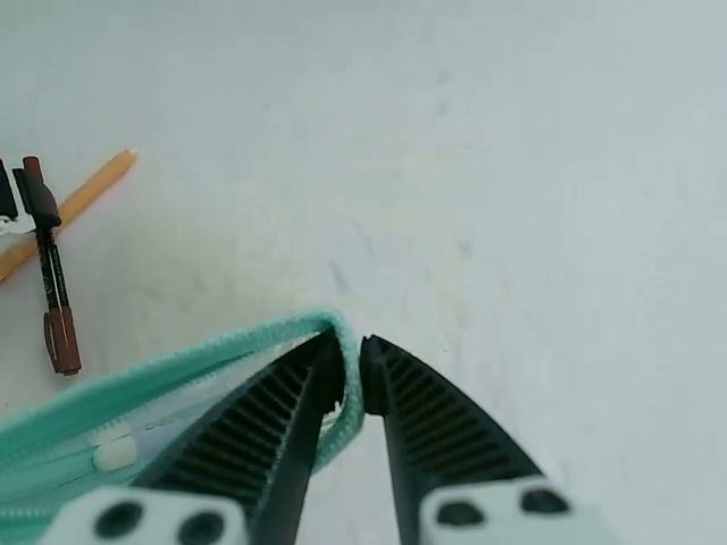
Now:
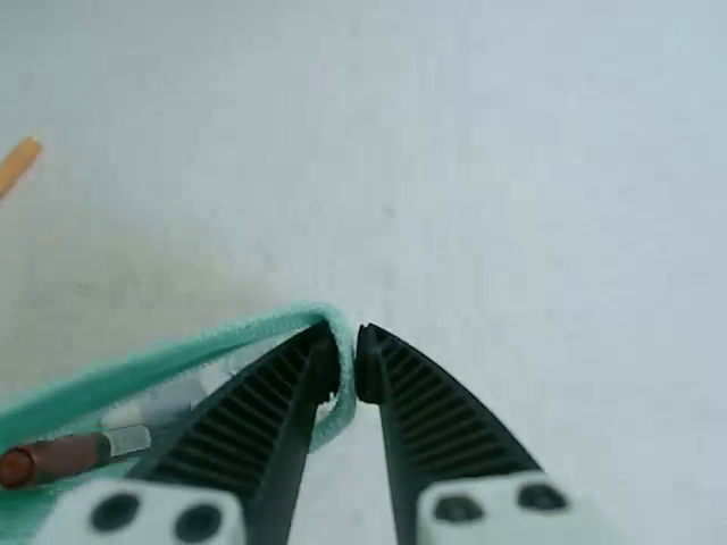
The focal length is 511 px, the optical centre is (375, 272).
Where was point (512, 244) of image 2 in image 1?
[583, 247]
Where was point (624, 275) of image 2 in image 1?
[702, 290]
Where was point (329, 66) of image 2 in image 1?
[402, 40]
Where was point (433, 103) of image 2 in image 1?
[510, 88]
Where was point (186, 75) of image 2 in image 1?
[251, 39]
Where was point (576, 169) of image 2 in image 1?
[660, 171]
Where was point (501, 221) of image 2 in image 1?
[573, 221]
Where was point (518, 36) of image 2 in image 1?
[608, 23]
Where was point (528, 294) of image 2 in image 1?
[596, 302]
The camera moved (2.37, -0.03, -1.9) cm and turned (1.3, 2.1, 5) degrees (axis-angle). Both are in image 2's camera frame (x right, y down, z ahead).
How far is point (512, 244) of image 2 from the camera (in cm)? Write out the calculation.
Same point in image 1: (583, 247)
Lens distortion: small
With the camera's turn undone = (583, 247) rotated by (-1.3, -2.1, -5) degrees = (559, 242)
Parallax in x = 559 - 512 = 47 px
Pixels from centre = 559 - 375 = 184 px
Depth = (focal length × move right - pixels from centre × move ahead) / parallax = (511 × 2.37 - 184 × (-1.9)) / 47 = (1211.07 - (-349.6)) / 47 = 1560.67 / 47 = 33.2 cm
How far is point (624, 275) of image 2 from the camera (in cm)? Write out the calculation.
Same point in image 1: (702, 290)
Lens distortion: small
With the camera's turn undone = (702, 290) rotated by (-1.3, -2.1, -5) degrees = (677, 274)
Parallax in x = 677 - 624 = 53 px
Pixels from centre = 677 - 375 = 302 px
Depth = (focal length × move right - pixels from centre × move ahead) / parallax = (511 × 2.37 - 302 × (-1.9)) / 53 = (1211.07 - (-573.8)) / 53 = 1784.87 / 53 = 33.7 cm
